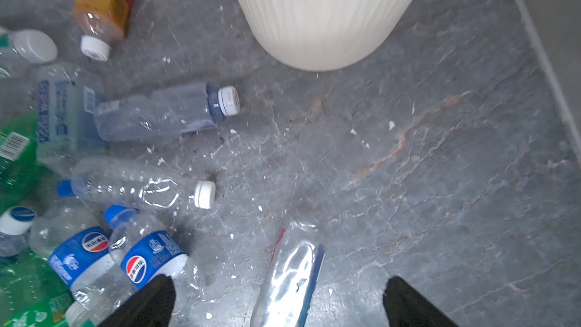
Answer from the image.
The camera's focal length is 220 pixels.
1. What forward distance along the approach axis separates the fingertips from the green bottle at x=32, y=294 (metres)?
Roughly 0.110 m.
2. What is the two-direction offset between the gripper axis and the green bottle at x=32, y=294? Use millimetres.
Go 296 mm left and 167 mm down.
